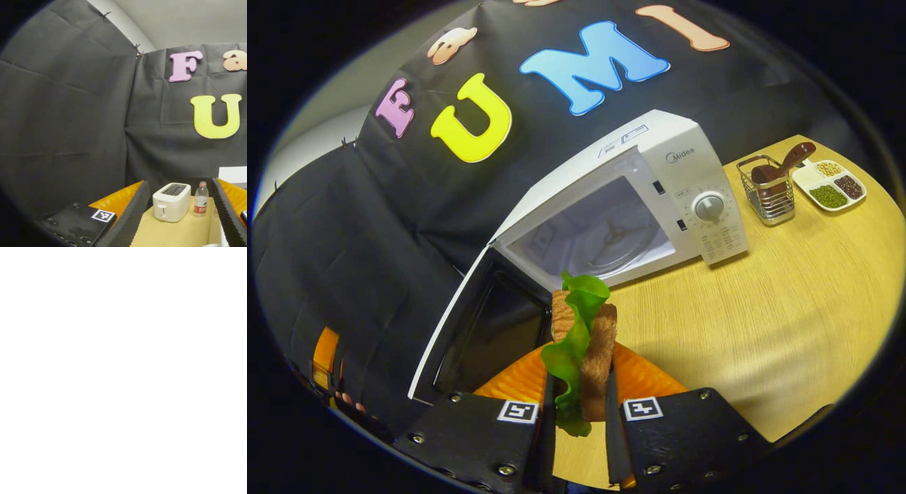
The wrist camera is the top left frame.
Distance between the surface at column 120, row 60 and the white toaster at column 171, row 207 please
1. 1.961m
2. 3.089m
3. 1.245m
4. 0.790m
3
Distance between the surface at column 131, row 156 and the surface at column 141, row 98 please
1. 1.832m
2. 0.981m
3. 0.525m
3
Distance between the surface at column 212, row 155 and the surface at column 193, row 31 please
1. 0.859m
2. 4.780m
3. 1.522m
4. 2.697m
4
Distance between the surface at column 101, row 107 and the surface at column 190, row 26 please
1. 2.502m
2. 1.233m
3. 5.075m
1
